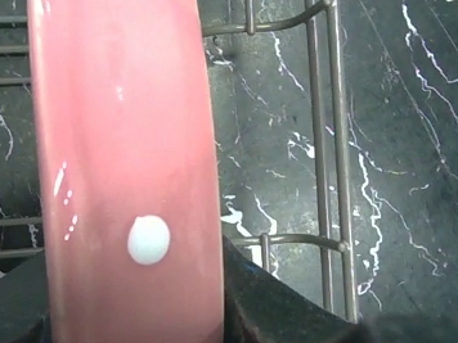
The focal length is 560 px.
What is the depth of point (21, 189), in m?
0.279
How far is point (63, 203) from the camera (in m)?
0.071
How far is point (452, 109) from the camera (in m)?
0.319
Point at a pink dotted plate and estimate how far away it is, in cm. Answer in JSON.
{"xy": [122, 99], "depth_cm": 7.3}
